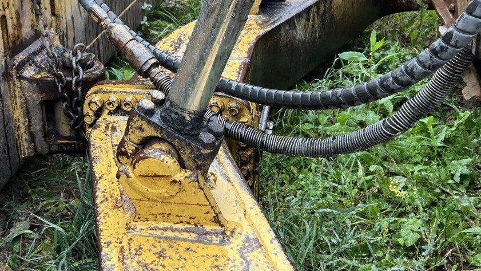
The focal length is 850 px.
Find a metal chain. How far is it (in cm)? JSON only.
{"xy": [60, 57], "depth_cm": 221.3}
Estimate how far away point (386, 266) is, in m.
2.23
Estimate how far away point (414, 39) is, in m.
3.27
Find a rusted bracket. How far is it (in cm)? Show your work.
Location: (219, 105)
Opposite edges: (89, 92), (259, 155)
Apparent size = √((259 - 89)² + (155 - 92)²) = 181 px
True size ≈ 45.5 cm
Depth = focal length × true size / apparent size = 850 × 45.5 / 181 = 213.7 cm
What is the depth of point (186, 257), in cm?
175.2
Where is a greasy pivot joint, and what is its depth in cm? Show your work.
Location: (161, 130)
Opposite edges: (127, 124), (217, 150)
Apparent size = √((217 - 127)² + (150 - 124)²) = 94 px
True size ≈ 19.4 cm
Depth = focal length × true size / apparent size = 850 × 19.4 / 94 = 175.4 cm
